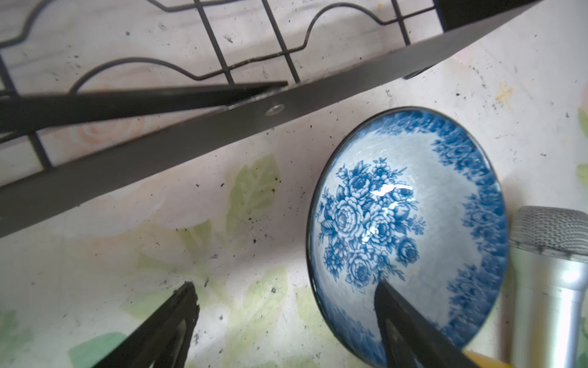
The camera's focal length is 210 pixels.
Question: How far away does the spot at (269, 356) sit from the point where this was shot? Answer in cm. Round it. Leave out the unit.
Answer: 14

Question: What's the camera's distance to the spot at (157, 71)? Answer in cm. Round it. Leave out the unit.
Answer: 12

Question: the depth at the spot at (77, 335)? Answer in cm. Round it. Leave out the unit.
Answer: 11

Question: For this image, determine the depth of the spot at (83, 267). Answer in cm. Round it. Leave out the unit.
Answer: 11

Question: Range to the spot at (461, 240)? Answer in cm. Round it. Leave out the unit.
Answer: 13

Question: Does the spot at (153, 75) fall at a range of less than 20 cm from the camera? Reply YES or NO.
Answer: YES

